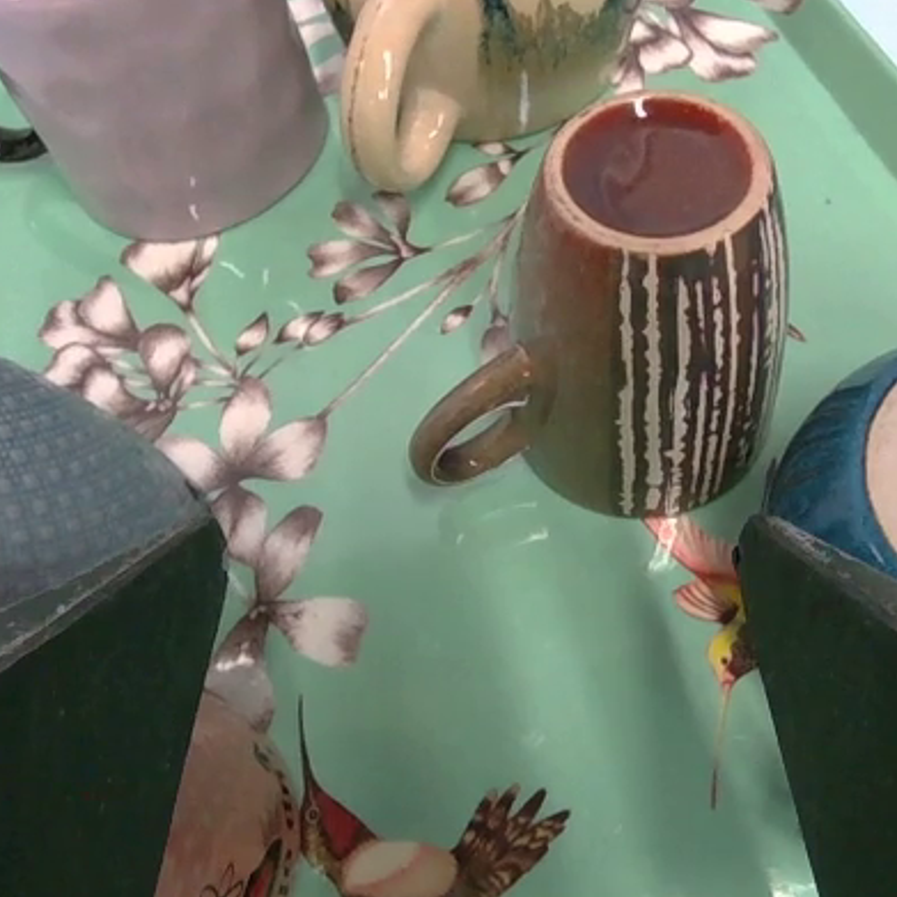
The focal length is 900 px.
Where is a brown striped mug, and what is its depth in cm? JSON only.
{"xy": [648, 320], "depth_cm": 16.3}
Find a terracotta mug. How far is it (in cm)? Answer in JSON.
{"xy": [212, 859], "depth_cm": 15.7}
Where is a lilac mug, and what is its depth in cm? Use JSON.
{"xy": [141, 44], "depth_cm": 23.1}
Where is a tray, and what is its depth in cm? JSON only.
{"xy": [521, 618], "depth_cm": 21.3}
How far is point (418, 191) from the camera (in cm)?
28.3
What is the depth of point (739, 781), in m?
0.19
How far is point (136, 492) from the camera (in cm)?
19.5
